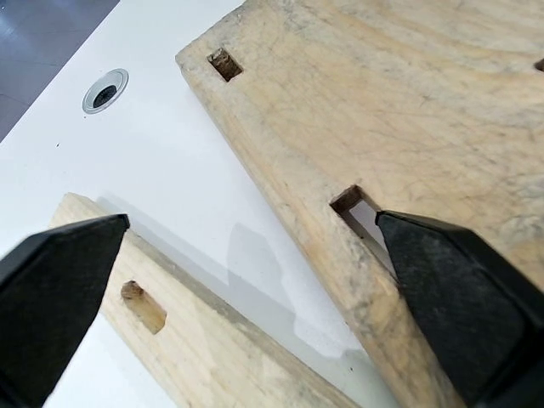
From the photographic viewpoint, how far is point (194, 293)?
0.12 meters

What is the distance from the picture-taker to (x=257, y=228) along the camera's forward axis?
0.14m

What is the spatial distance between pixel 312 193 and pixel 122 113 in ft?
0.68

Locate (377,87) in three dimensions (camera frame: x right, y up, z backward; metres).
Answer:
(0.051, 0.062, -0.124)

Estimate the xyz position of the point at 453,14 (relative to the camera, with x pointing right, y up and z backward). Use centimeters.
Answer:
(9.0, 9.9, -12.5)

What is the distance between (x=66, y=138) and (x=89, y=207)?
15.6 centimetres

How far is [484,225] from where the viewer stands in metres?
0.09

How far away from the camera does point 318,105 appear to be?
0.12 metres

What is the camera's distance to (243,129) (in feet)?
0.41

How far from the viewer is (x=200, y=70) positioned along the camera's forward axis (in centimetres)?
14.9

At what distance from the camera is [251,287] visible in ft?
0.41

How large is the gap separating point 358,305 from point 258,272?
0.183 feet

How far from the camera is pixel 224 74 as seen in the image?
14.7cm

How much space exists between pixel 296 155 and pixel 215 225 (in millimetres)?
63

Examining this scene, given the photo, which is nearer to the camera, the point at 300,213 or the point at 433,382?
the point at 433,382

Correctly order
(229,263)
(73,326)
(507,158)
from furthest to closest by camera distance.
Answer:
(229,263), (507,158), (73,326)

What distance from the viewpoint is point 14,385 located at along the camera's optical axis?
52 mm

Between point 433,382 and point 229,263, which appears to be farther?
point 229,263

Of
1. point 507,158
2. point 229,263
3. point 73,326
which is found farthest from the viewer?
point 229,263

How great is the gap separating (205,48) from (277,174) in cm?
10.3

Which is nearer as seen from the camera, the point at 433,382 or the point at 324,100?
the point at 433,382

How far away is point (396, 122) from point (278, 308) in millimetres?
100

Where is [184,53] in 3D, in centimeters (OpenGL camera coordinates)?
(-5.3, 10.1, -16.0)
